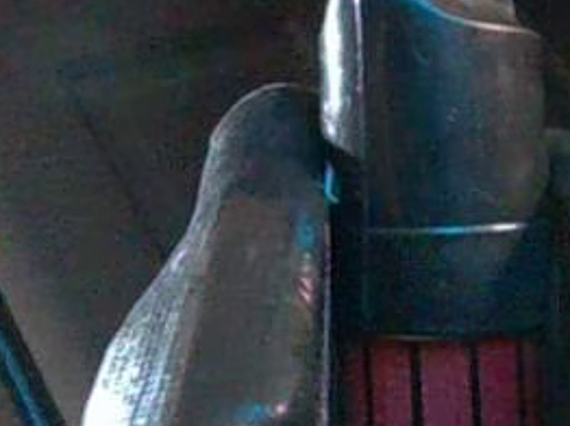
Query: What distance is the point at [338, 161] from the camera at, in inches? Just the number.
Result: 3
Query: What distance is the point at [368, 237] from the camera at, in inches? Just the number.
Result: 3
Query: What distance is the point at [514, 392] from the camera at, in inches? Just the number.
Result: 3
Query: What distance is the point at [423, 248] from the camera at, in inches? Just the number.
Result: 3
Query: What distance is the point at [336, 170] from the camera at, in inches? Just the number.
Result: 3
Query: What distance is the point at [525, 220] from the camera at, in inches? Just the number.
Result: 3
